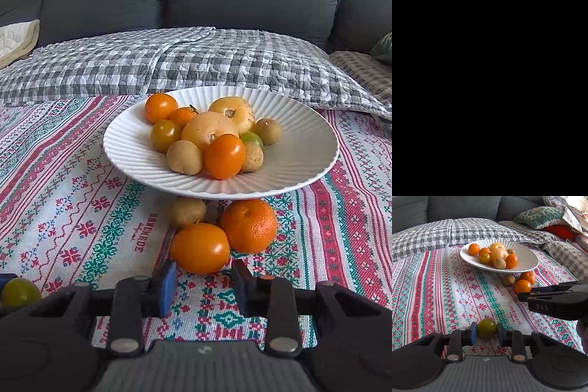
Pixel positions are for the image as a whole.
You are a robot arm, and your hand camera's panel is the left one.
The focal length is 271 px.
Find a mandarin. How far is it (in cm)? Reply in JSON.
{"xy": [249, 225], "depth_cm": 16.7}
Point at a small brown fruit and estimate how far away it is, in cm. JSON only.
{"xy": [186, 211], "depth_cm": 18.7}
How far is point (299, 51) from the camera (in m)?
0.53
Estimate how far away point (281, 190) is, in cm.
16.2
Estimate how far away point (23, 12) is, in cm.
79.6
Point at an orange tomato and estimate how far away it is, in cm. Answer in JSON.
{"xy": [200, 248], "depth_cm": 15.8}
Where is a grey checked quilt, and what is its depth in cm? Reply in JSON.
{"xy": [170, 63], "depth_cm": 38.8}
